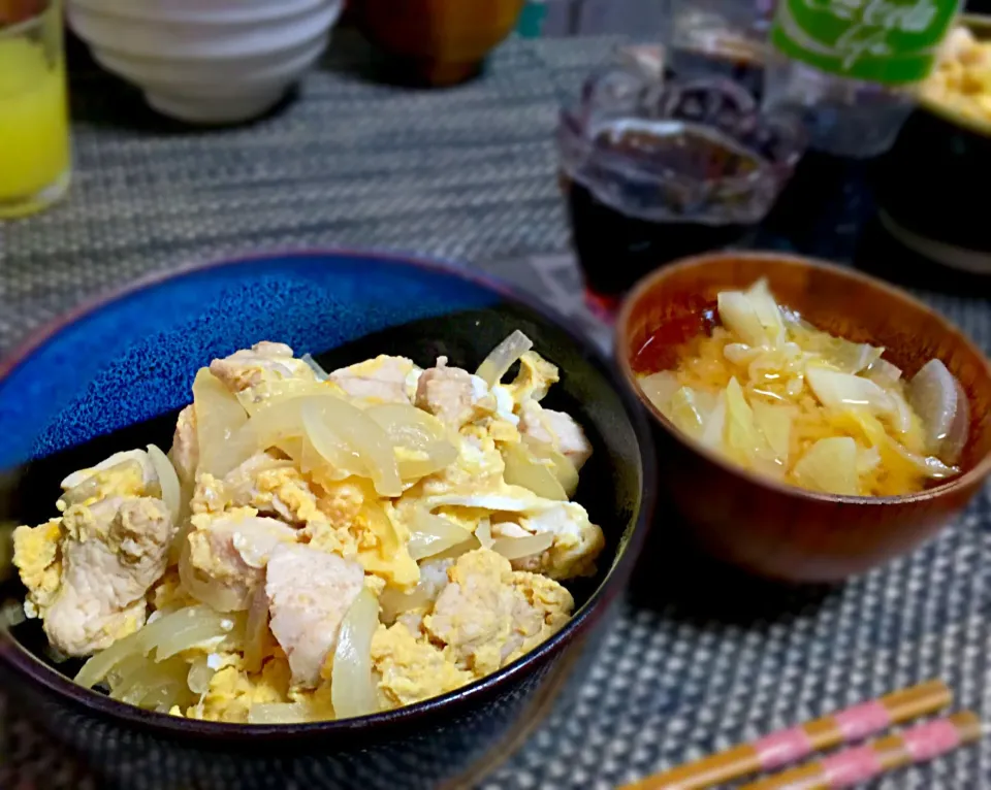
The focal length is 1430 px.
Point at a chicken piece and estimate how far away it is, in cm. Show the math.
Pixel: (106, 571)
Edges: (67, 654), (144, 497)
Apparent size = √((144 − 67)² + (654 − 497)²) = 175 px
Physical size ≈ 3.5 cm
Distance = focal length × physical size / apparent size = 1430 × 3.5 / 175 = 28.6 cm
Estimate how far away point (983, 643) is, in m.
0.387
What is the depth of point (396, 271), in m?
0.338
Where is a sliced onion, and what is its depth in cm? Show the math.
Pixel: (158, 639)
Edges: (75, 677), (226, 617)
Apparent size = √((226 − 75)² + (677 − 617)²) = 162 px
Physical size ≈ 3.2 cm
Distance = focal length × physical size / apparent size = 1430 × 3.2 / 162 = 28.2 cm
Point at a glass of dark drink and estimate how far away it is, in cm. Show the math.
Pixel: (665, 170)
Edges: (572, 226), (791, 117)
Apparent size = √((791 − 572)² + (226 − 117)²) = 245 px
Physical size ≈ 8.8 cm
Distance = focal length × physical size / apparent size = 1430 × 8.8 / 245 = 51.4 cm
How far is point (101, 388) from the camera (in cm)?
31.2
